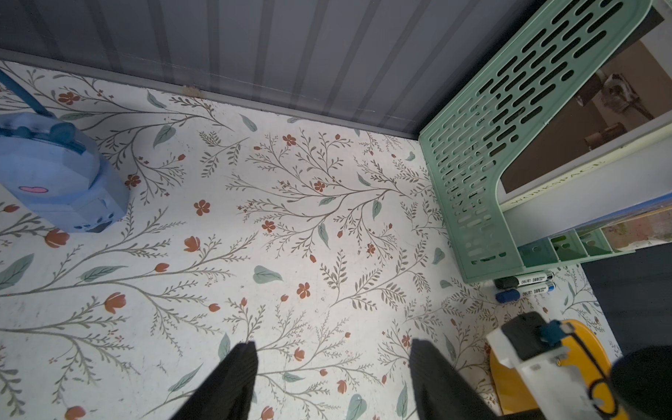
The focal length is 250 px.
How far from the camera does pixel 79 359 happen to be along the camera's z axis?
0.607 feet

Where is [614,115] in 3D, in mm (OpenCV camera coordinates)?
(256, -81, 234)

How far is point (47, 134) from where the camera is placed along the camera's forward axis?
0.15 metres

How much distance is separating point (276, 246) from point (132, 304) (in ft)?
0.45

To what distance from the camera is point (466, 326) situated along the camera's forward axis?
1.126ft

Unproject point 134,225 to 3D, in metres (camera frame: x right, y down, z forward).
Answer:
(-0.194, 0.015, 0.233)

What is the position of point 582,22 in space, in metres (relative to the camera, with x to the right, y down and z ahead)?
(0.245, -0.174, 0.253)

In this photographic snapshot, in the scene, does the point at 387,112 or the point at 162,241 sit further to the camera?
the point at 387,112

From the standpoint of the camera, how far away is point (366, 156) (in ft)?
1.28

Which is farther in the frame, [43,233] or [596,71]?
[596,71]

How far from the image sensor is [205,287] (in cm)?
23.7

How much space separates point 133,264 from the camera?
0.22 metres

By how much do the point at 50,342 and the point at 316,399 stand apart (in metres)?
0.22

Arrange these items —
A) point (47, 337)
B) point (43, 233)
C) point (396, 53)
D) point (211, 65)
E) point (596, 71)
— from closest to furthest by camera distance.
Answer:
1. point (47, 337)
2. point (43, 233)
3. point (596, 71)
4. point (211, 65)
5. point (396, 53)

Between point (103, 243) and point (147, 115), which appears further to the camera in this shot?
point (147, 115)

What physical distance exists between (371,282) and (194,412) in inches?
10.49

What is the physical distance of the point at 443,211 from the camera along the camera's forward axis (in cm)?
40.5

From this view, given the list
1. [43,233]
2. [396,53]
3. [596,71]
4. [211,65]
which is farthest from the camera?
[396,53]

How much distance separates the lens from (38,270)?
7.63 inches

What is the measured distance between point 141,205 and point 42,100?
14.0 centimetres

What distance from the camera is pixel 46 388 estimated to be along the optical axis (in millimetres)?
172

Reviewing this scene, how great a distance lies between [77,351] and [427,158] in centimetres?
48.0

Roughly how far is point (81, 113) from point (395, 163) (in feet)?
1.30
